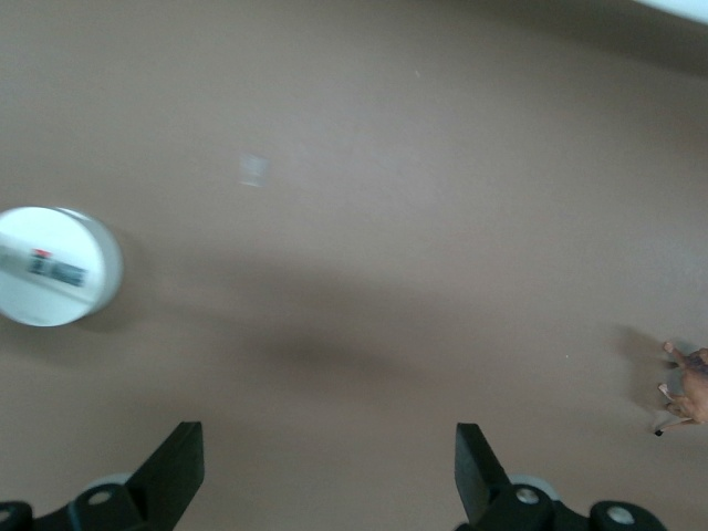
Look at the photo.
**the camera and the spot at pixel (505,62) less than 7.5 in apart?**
No.

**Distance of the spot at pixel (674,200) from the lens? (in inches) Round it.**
Around 18 in.

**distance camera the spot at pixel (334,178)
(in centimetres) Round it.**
Around 45 cm.

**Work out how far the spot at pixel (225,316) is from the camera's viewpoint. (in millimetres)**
Around 460 mm.

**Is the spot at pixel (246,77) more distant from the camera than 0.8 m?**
No.

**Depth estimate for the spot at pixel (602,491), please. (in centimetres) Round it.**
Around 51 cm.

